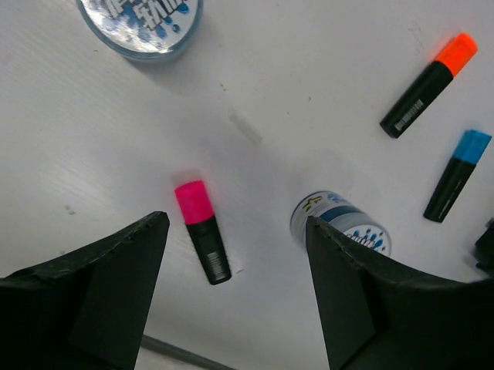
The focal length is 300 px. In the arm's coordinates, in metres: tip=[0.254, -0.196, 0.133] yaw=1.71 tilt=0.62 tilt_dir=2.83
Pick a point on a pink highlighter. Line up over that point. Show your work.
Pink highlighter: at (193, 196)
Where the gripper would land: (198, 163)
Offset right in the image ≈ -0.008 m
Offset up in the image ≈ -0.024 m
Image right, in the arm's axes = (cos(yaw), sin(yaw)) = (cos(1.71), sin(1.71)) = (-0.139, 0.990)
Image up, in the arm's axes = (-sin(yaw), cos(yaw)) = (-0.990, -0.139)
Move = offset right × image right + offset up × image up = -0.008 × (-0.139, 0.990) + (-0.024) × (-0.990, -0.139) = (0.025, -0.005) m
Target = tip + move = (0.254, -0.196) + (0.025, -0.005) = (0.279, -0.201) m
Distance to move = √(0.025² + (-0.005)²) = 0.025 m
Lined up before moving (within 0.02 m)? 0.025 ≥ 0.02, so no
